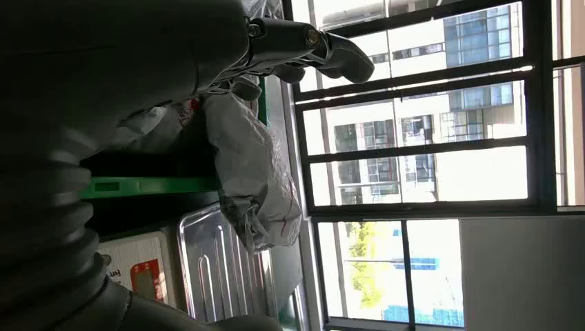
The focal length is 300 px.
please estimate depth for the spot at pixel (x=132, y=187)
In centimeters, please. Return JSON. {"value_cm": 20.8}
